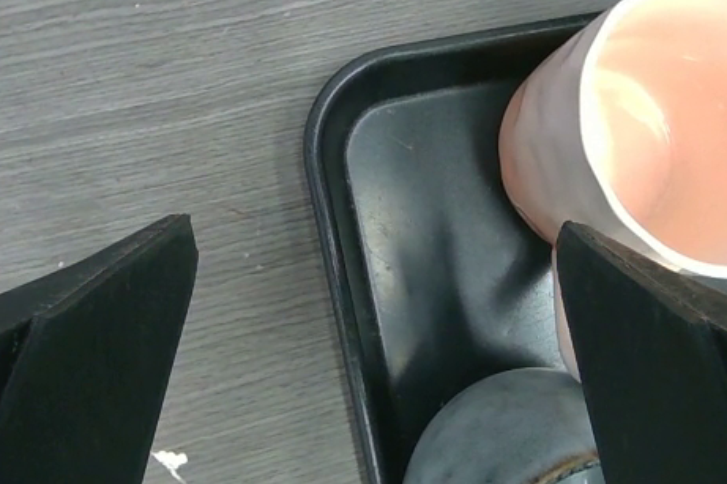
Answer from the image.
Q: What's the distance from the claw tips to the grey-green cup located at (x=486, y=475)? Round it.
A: 7 centimeters
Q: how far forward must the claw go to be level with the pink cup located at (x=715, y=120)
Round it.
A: 7 centimeters
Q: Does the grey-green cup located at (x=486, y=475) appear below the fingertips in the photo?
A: yes
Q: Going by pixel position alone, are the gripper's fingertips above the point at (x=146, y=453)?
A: yes
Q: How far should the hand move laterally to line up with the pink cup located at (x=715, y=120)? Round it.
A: 12 centimeters to the right
